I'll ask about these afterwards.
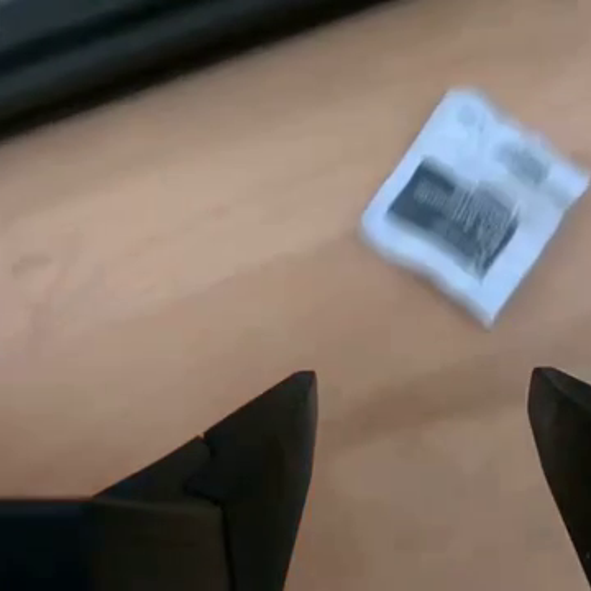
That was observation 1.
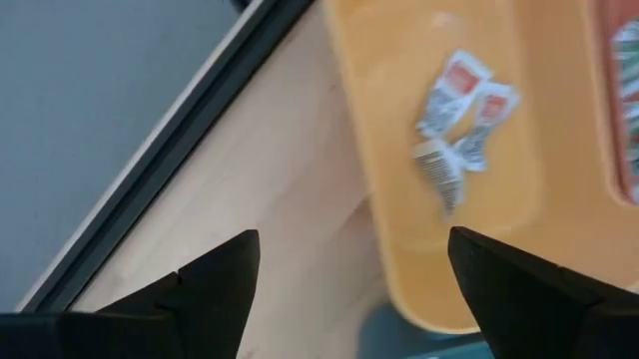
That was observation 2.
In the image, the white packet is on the right.
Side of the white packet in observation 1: right.
